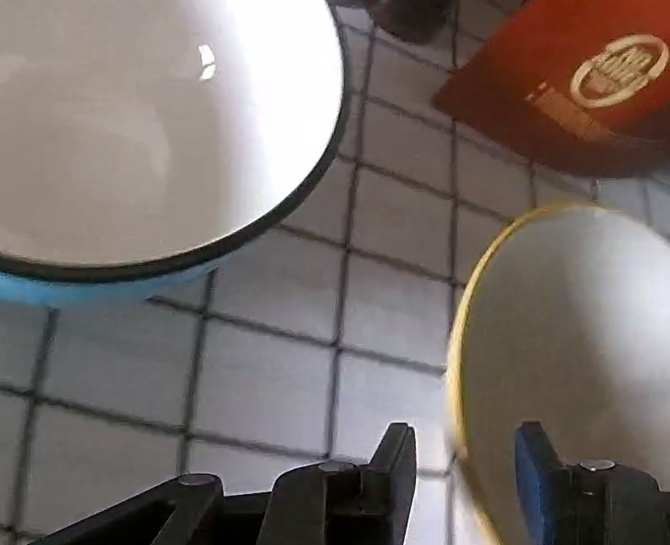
does pixel (384, 13) sit further than 100mm away from the lens yes
Give me the depth of pixel (277, 263). A rough figure will do. 217mm
In the actual world, pixel (539, 41) is how far from pixel (94, 433)? A rough figure will do. 220mm
